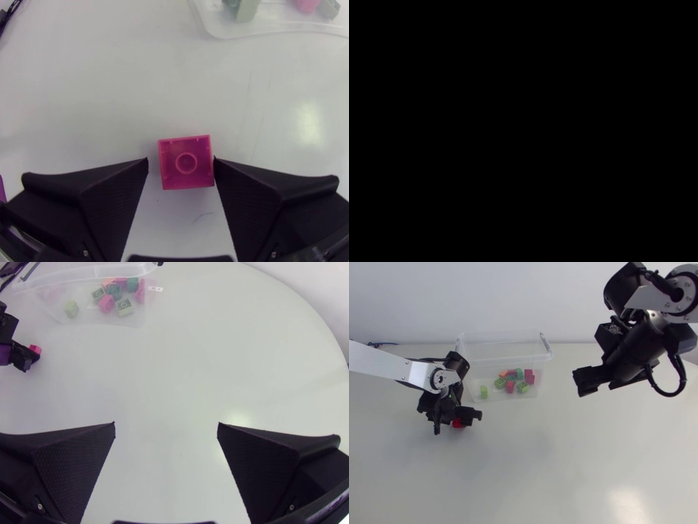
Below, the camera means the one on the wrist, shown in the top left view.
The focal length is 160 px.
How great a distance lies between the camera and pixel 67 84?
0.463 feet

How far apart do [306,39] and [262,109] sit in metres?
0.10

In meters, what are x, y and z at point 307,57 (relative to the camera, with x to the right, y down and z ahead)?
(0.127, -0.067, 0.106)

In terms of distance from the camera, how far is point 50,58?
0.495 feet

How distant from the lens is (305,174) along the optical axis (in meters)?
0.10

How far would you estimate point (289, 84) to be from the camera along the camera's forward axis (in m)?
0.11

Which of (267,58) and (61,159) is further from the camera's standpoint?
(61,159)

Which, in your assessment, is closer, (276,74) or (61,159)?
(276,74)

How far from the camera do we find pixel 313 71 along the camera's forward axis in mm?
105

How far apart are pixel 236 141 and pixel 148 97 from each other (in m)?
0.07

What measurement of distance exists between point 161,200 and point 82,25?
208 millimetres

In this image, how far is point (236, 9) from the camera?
0.10 metres

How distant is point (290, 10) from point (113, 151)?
23.2cm

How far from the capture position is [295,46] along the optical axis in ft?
0.36

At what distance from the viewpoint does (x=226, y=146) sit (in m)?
0.12

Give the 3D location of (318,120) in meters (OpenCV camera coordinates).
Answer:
(0.125, -0.006, 0.103)

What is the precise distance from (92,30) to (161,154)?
158mm

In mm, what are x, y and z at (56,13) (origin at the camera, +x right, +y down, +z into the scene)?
(-193, -182, 162)

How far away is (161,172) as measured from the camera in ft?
0.32

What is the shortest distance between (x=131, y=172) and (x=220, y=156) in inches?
2.55

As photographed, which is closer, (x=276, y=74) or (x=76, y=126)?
(x=276, y=74)
